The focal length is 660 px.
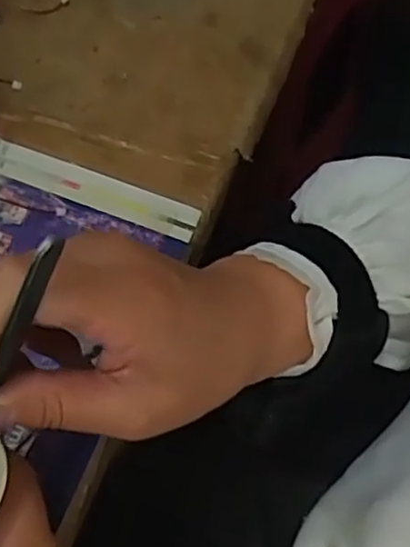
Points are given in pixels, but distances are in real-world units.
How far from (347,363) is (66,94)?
22.5 centimetres

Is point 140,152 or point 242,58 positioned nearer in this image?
point 140,152

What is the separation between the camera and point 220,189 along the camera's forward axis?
36.7cm

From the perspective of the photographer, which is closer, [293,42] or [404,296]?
[404,296]

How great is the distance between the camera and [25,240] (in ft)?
1.13

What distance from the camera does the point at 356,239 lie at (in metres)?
0.30

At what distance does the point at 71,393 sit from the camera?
0.735ft

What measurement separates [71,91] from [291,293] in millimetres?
208

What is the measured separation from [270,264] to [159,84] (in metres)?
0.17

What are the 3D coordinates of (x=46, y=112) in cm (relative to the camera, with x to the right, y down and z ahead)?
(-9.5, -9.7, 38.3)

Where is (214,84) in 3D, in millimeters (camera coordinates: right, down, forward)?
(5, -117, 400)

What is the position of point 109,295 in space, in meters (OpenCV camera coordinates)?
(-0.030, 0.007, 0.209)

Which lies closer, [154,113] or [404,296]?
[404,296]

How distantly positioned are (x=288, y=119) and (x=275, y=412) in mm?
1337

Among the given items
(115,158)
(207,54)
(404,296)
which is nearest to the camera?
(404,296)

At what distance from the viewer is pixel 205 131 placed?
383 millimetres

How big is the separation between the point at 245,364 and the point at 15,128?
0.21 metres

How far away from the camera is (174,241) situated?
1.153 feet

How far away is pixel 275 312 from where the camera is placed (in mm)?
262

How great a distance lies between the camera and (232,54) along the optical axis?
1.353ft

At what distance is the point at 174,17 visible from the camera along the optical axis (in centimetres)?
42.2

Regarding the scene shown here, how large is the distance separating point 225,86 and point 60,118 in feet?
0.34

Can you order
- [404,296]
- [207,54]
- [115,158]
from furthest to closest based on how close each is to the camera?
[207,54] → [115,158] → [404,296]
